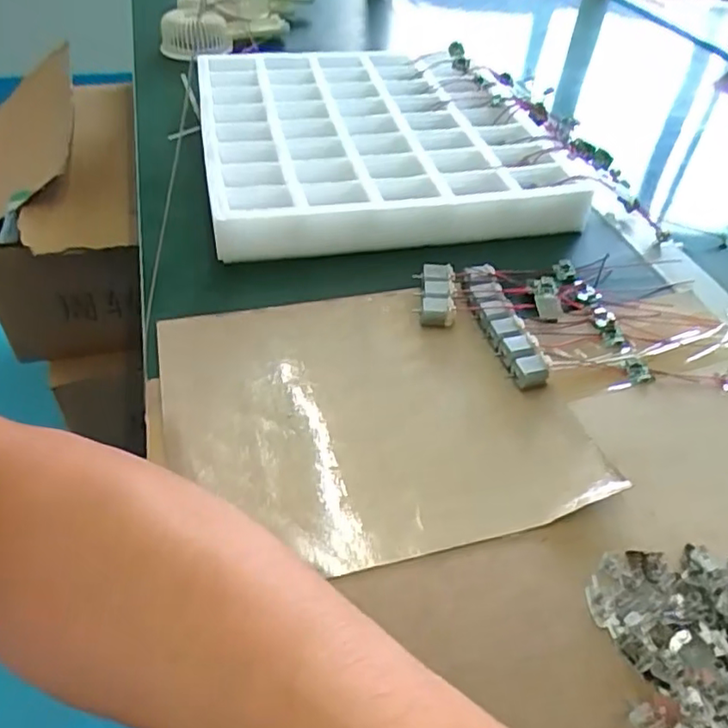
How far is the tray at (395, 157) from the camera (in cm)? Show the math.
Opposite edges: (211, 212), (592, 182)
Physical size ≈ 37.2 cm
Size in the image = √((592 - 211)² + (212 - 182)²) = 382 px
Focal length ≈ 620 px
Distance from the camera = focal length × physical size / size in the image = 620 × 37.2 / 382 = 60.4 cm
